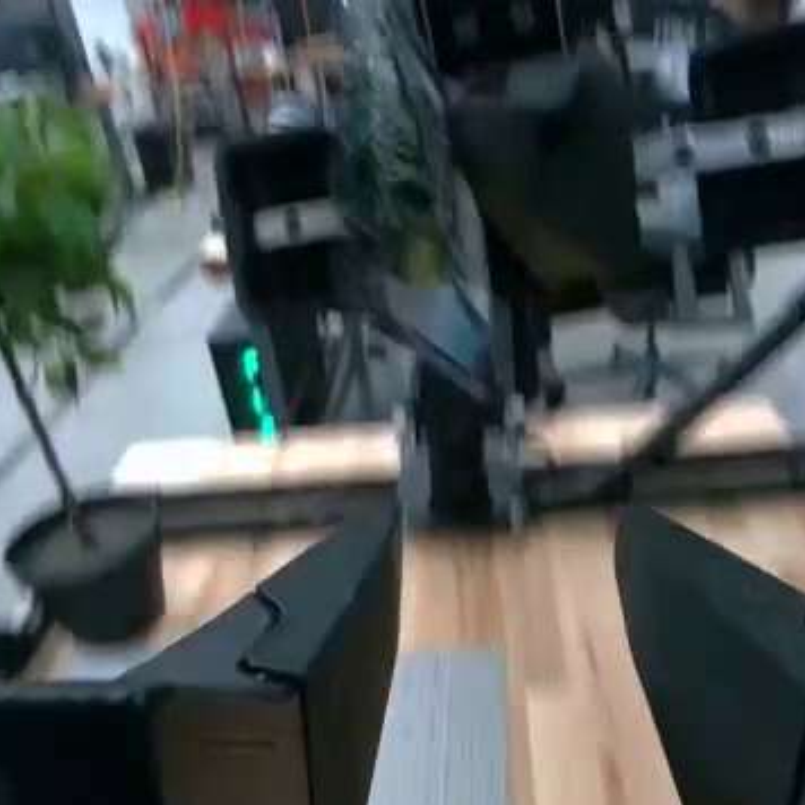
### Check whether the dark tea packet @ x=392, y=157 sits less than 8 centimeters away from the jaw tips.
no

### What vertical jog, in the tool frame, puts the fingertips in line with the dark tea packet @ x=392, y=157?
up 5.3 centimeters

